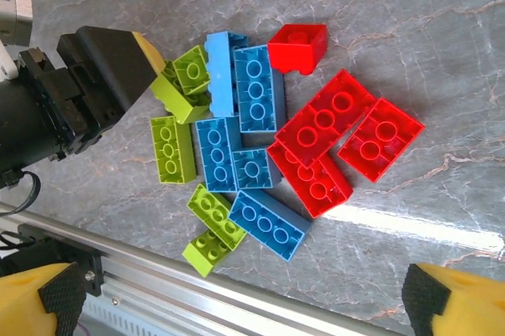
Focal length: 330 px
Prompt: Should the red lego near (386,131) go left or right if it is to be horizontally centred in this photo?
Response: left

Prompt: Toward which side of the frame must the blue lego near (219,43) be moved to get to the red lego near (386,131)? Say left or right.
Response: right

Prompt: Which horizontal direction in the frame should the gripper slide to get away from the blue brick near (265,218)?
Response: left

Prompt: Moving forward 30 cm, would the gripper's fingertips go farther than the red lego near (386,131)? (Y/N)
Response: Y

